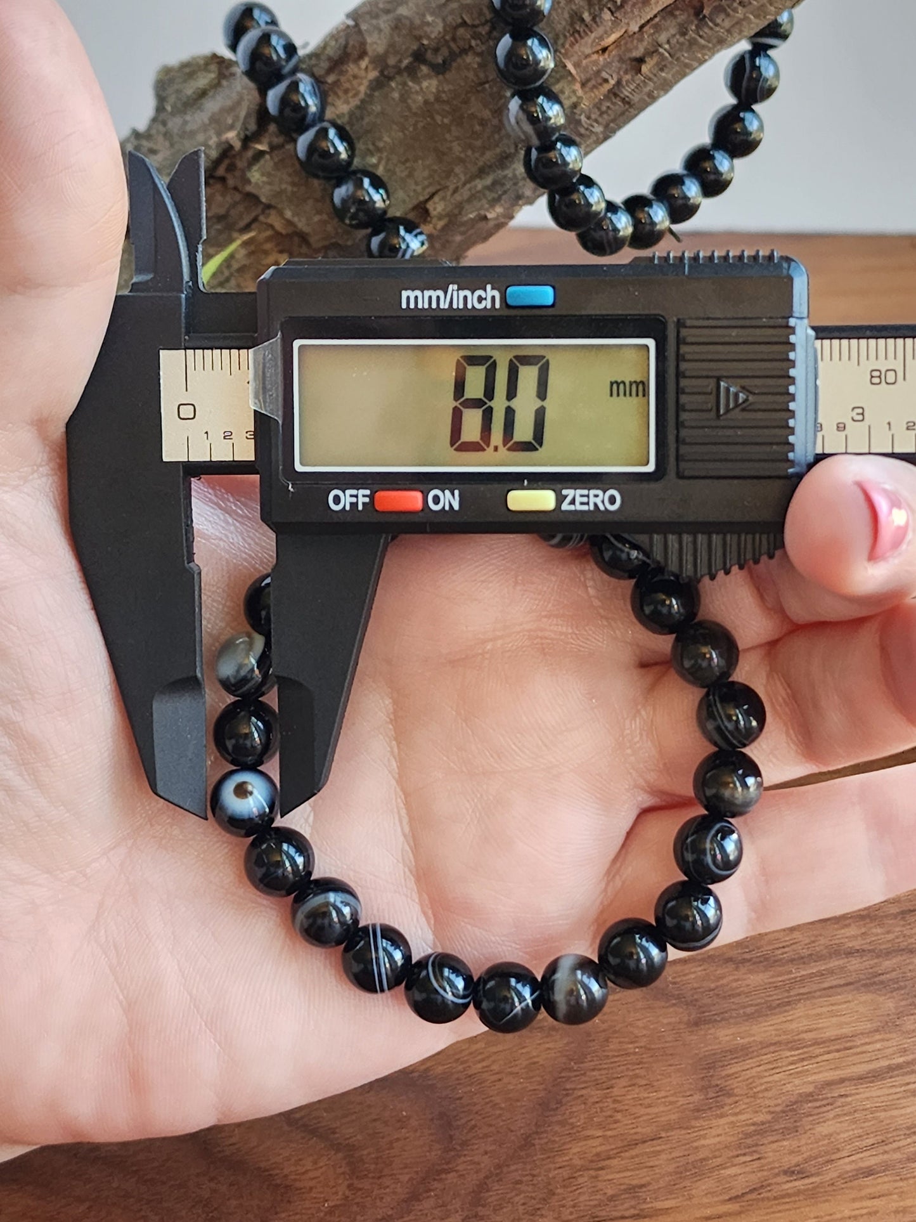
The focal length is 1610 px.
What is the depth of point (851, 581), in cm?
16.8
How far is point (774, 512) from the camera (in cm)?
17.6
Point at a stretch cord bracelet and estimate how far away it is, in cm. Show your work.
Pixel: (508, 980)
Endpoints: (245, 863), (762, 789)
Size in the image = √((762 − 245)² + (863 − 789)²) = 522 px
Physical size ≈ 6.1 cm
Depth = focal length × physical size ÷ size in the image = 1610 × 6.1 ÷ 522 = 18.8 cm
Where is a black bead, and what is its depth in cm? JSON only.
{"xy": [573, 988], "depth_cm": 18.7}
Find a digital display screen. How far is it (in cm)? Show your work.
Pixel: (474, 404)
Endpoints: (296, 404), (652, 404)
Size in the image = 652 − 296 = 356 px
Physical size ≈ 3.9 cm
Depth = focal length × physical size ÷ size in the image = 1610 × 3.9 ÷ 356 = 17.6 cm
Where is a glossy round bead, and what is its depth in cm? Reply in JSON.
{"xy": [376, 958], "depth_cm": 18.8}
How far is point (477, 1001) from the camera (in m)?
0.189
